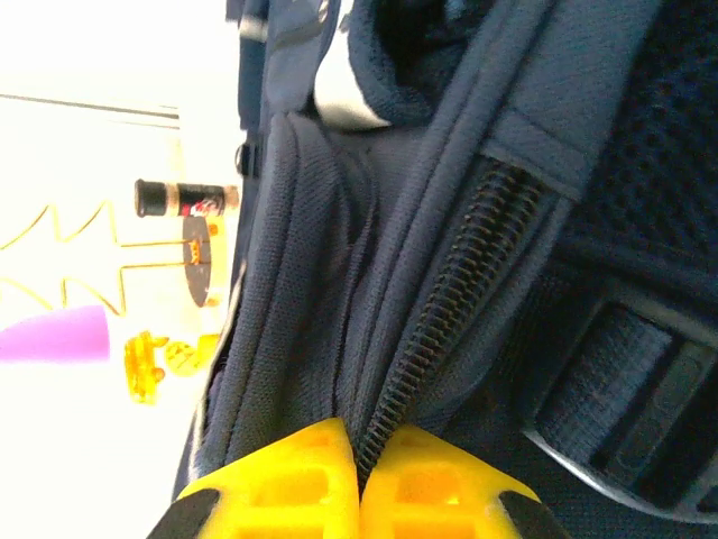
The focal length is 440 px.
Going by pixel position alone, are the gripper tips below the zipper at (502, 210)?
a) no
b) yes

b

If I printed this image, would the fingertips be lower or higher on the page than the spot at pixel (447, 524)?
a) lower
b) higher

b

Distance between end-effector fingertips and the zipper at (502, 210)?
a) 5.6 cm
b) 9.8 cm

a

